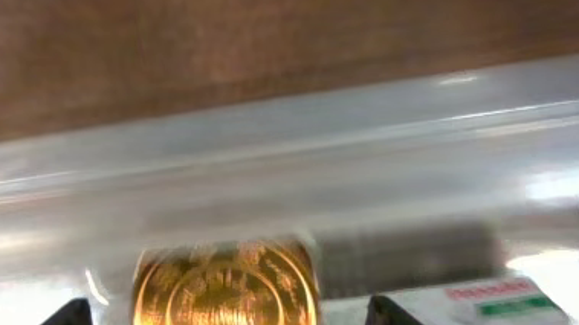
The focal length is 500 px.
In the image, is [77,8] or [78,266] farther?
[78,266]

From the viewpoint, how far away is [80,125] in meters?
0.148

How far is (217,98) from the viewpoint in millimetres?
148

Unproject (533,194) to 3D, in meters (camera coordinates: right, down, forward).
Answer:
(0.075, 0.010, 0.162)

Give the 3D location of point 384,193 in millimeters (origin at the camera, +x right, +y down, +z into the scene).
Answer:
(29, 9, 159)

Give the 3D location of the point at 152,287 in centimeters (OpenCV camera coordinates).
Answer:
(-3.0, 2.8, 10.7)

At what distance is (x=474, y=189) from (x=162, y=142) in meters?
0.098

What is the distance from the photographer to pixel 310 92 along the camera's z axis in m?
0.149

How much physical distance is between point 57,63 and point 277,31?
0.067 m

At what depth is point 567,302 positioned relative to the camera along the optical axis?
0.569 feet

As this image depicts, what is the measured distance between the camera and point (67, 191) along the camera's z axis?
0.153 metres

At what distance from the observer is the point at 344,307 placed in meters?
0.162

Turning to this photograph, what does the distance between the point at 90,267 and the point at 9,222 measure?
1.21 inches

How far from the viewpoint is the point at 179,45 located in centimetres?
14.3

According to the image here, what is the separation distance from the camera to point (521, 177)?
0.161 metres

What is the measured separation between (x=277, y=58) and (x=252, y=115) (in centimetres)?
1.8

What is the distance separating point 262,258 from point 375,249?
67mm

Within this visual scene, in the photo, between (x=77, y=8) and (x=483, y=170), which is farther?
(x=483, y=170)

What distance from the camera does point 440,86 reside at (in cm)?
15.1
